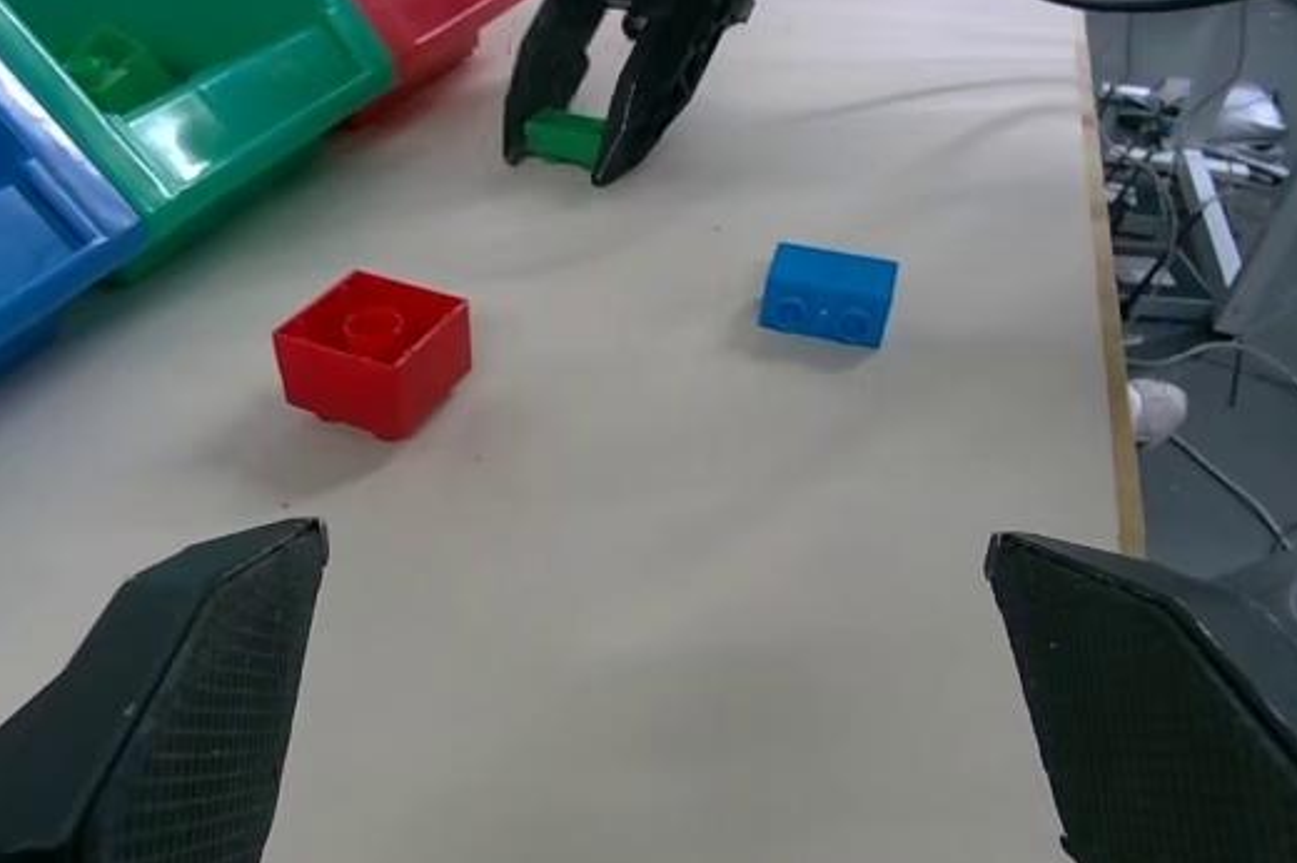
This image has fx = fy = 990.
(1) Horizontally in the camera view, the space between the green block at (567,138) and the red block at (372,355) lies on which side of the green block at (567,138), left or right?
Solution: Left
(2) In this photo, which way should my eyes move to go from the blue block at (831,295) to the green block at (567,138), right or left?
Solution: Left
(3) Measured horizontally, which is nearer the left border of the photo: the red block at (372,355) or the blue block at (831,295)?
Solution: The red block
